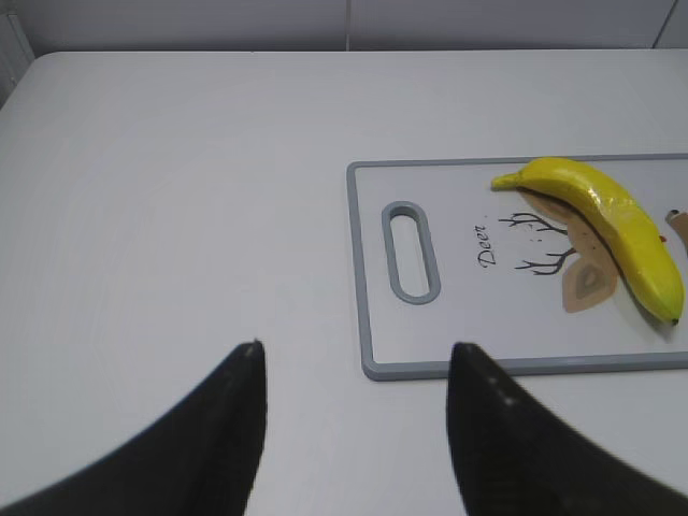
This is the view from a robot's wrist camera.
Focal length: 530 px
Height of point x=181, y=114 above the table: 0.0 cm
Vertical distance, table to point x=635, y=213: 3.6 cm
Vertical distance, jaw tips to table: 23.7 cm
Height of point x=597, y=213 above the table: 2.6 cm
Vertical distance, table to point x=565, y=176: 3.3 cm
